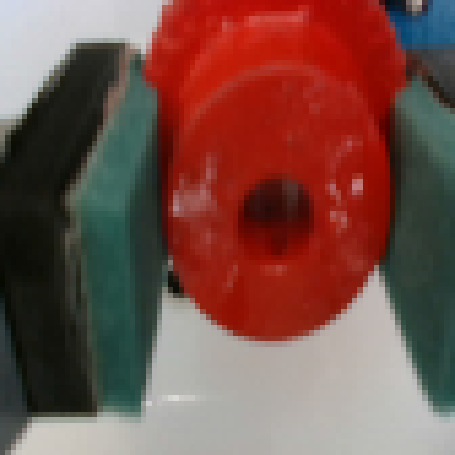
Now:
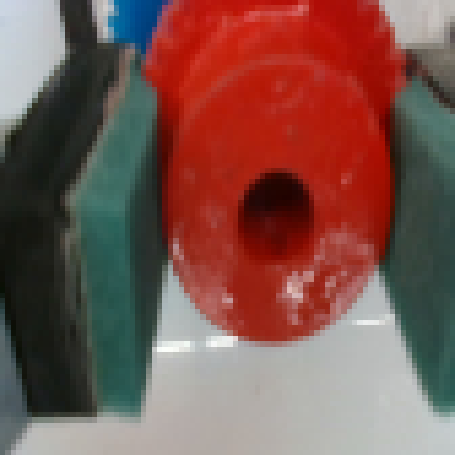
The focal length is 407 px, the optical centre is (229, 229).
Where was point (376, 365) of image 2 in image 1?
[396, 361]
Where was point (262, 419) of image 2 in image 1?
[299, 417]
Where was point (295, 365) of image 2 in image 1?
[327, 367]
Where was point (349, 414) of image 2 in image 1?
[374, 405]
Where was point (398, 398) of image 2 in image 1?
[415, 388]
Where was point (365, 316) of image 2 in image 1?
[387, 320]
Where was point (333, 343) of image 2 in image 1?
[359, 346]
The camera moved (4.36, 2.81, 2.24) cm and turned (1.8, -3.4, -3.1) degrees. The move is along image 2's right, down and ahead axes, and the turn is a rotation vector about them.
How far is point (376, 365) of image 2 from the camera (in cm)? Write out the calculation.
In image 1: (396, 361)
Lens distortion: too large to triangulate
Estimated depth ≈ 28.4 cm
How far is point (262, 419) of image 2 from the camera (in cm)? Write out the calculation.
In image 1: (299, 417)
Lens distortion: too large to triangulate
Estimated depth ≈ 28.6 cm
